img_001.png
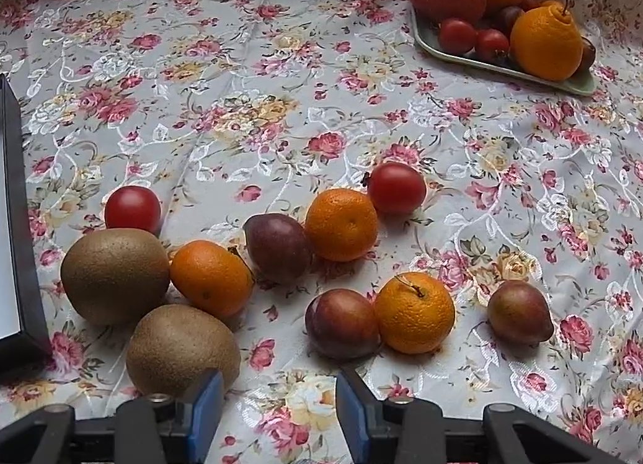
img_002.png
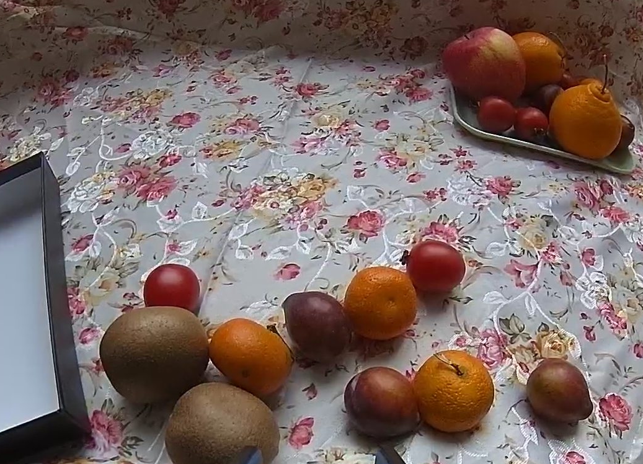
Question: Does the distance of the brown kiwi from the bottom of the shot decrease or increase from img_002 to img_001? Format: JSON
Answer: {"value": "increase"}

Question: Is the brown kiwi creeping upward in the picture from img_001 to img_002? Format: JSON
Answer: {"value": "no"}

